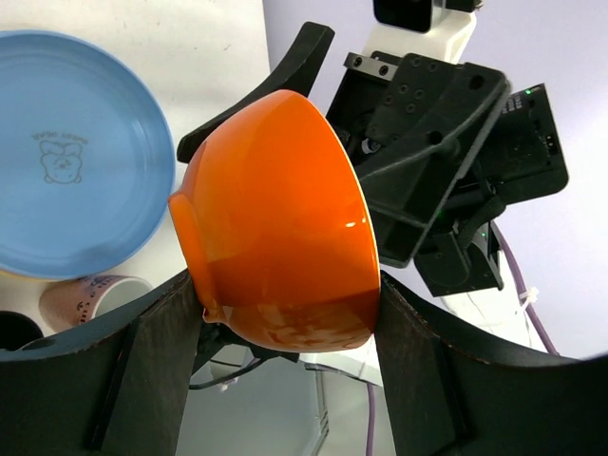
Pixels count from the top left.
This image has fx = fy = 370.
From the viewpoint of this photo, point [323, 218] is 11.7 cm away.
From the viewpoint of this photo, point [558, 81] is 52.5 cm away.
From the viewpoint of this photo, point [101, 397] is 7.1 cm away.
From the viewpoint of this photo, point [158, 205] is 38.8 cm away.
From the viewpoint of this photo, point [403, 309] is 10.1 cm away.
From the viewpoint of this photo, point [248, 319] is 13.0 cm away.
